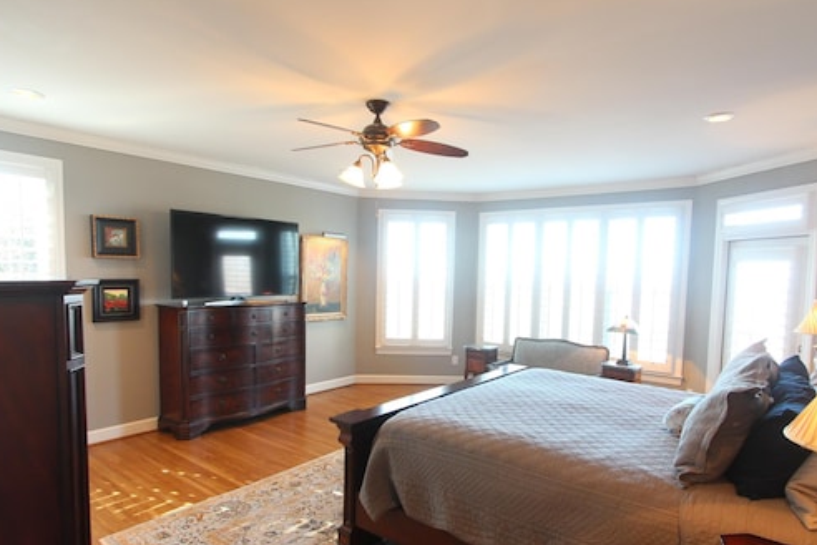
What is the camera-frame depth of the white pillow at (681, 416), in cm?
232.0
